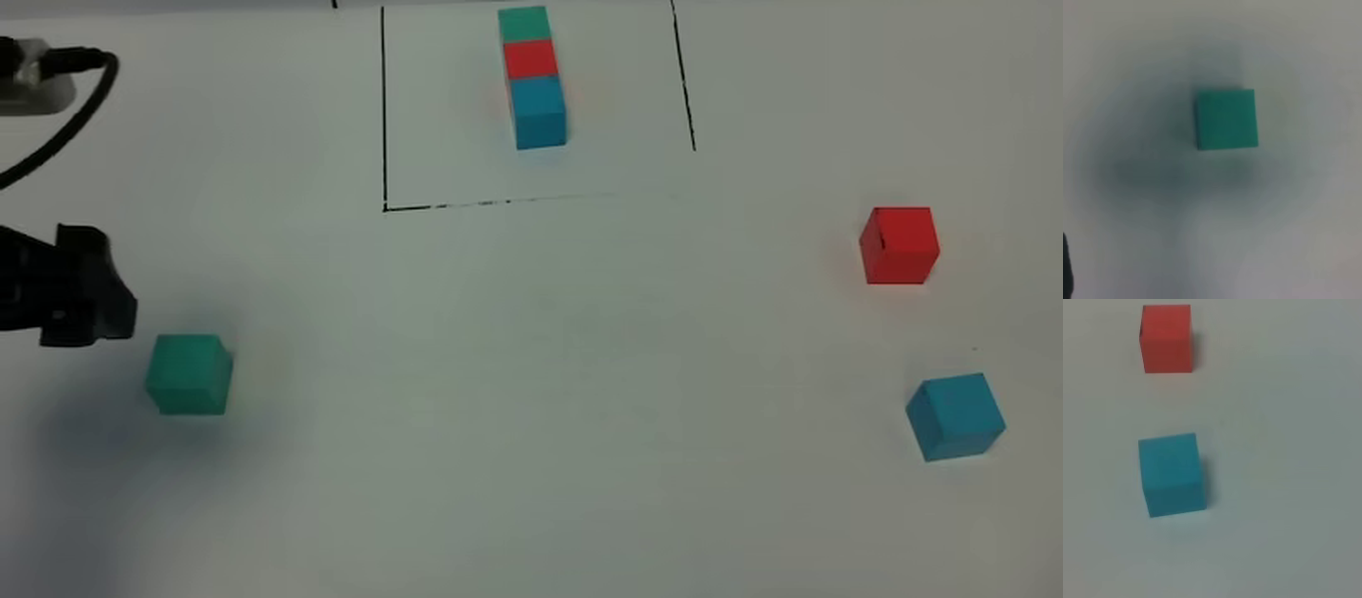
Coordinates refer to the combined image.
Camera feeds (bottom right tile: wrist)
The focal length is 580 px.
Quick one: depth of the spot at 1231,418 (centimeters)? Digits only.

45.3

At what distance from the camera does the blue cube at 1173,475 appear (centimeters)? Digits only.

37.3

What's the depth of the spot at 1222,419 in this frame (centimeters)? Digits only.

45.3

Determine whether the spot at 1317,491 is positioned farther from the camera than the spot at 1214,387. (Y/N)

N

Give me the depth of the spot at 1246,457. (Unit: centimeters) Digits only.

42.9

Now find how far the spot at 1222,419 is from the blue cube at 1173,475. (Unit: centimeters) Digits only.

9.6

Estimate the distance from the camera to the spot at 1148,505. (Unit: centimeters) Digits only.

38.6

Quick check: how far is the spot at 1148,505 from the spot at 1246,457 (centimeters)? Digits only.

8.6

